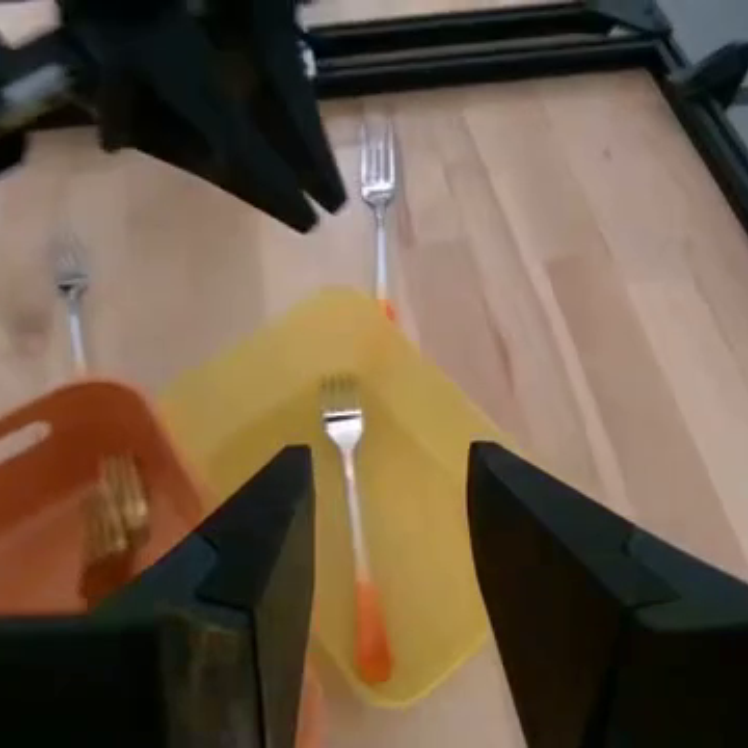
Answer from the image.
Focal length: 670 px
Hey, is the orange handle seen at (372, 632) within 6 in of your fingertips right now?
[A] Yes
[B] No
[B] No
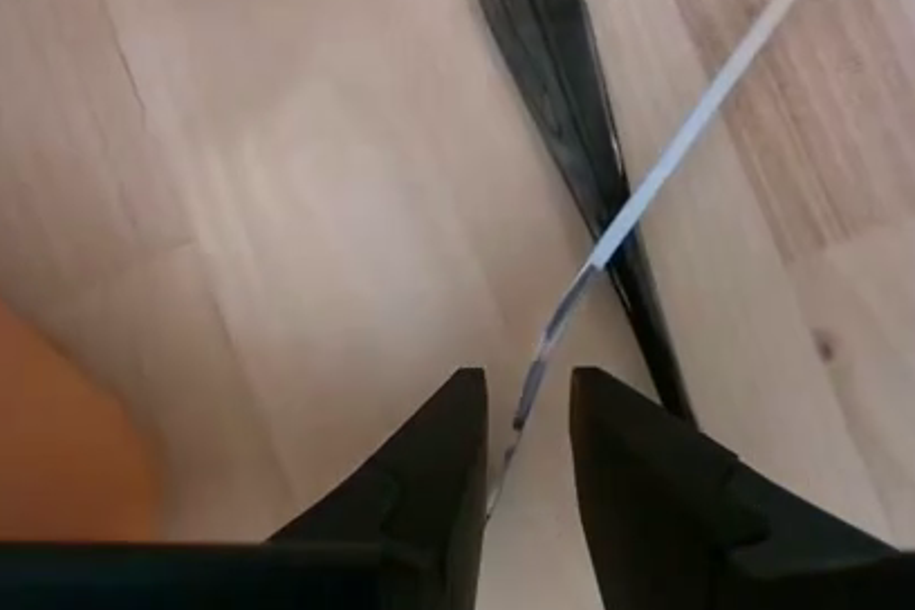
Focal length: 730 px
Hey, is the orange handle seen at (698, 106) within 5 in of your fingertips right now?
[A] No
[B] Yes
[B] Yes
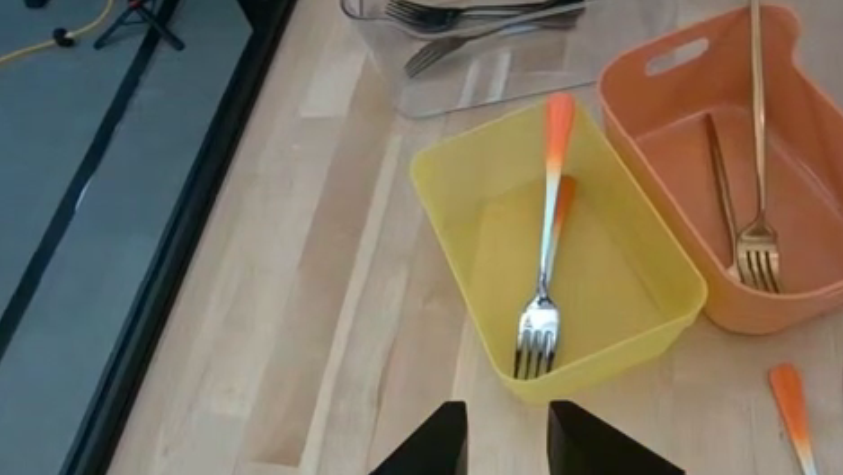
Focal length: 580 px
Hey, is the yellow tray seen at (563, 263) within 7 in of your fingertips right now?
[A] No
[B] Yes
[A] No
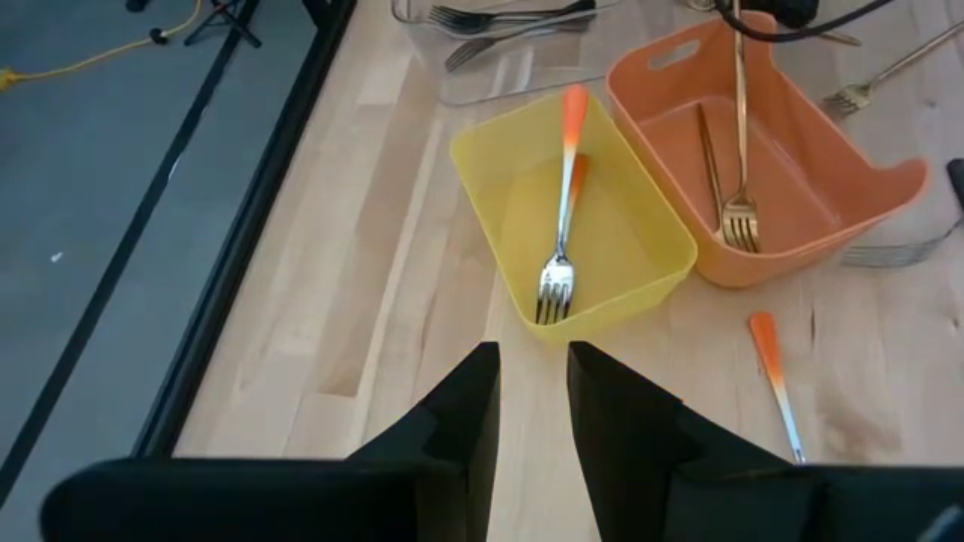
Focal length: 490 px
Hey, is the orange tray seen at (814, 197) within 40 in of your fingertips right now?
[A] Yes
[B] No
[A] Yes
